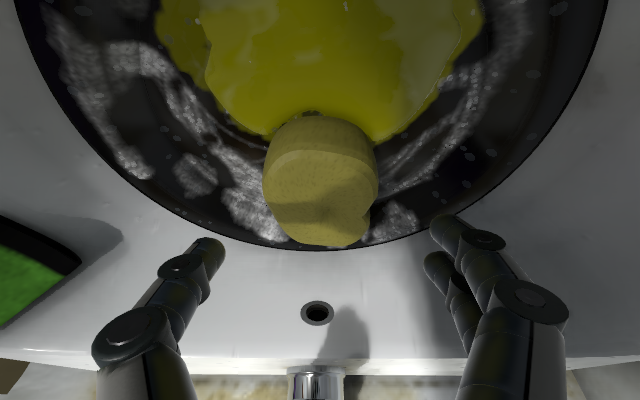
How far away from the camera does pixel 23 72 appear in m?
0.137

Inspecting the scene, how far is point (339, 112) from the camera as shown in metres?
0.139

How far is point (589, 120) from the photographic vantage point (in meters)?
0.156

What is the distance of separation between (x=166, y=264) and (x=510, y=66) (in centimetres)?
16.6

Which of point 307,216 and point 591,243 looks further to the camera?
point 591,243

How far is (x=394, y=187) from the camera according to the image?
18.8 centimetres

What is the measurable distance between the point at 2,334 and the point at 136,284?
0.253ft

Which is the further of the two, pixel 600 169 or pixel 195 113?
pixel 600 169

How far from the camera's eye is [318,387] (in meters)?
0.206

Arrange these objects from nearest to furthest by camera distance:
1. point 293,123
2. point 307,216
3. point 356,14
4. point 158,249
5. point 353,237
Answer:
point 356,14 < point 293,123 < point 307,216 < point 353,237 < point 158,249

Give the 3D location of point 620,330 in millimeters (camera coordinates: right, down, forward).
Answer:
(204, 88, 173)

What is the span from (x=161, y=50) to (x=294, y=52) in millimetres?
61

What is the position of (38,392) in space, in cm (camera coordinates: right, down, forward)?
(-29.8, 20.4, 27.0)

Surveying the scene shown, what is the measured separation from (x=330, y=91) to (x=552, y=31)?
0.088m

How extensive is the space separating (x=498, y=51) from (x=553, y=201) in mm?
144

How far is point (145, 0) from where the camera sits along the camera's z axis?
101mm

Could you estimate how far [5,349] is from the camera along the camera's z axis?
17.2 centimetres

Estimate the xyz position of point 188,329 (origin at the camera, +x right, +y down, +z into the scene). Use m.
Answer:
(-0.100, 0.098, 0.194)

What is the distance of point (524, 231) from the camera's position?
21.2cm

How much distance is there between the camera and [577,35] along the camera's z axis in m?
0.095

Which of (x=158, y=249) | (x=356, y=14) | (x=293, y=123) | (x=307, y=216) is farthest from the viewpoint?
(x=158, y=249)

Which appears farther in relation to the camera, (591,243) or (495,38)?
(591,243)

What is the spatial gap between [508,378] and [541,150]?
0.634ft
